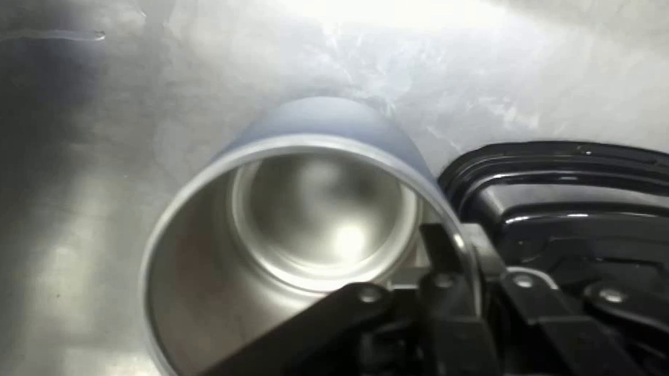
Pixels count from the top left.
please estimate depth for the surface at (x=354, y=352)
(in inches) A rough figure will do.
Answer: 4 inches
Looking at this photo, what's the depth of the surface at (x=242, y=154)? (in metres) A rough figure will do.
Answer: 0.14 metres
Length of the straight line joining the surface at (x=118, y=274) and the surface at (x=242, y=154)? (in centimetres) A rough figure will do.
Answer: 18 centimetres
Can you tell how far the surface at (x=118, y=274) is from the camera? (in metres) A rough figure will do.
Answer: 0.28 metres
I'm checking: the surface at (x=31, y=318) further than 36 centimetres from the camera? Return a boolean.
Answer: false
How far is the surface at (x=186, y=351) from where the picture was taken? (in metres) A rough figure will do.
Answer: 0.17 metres
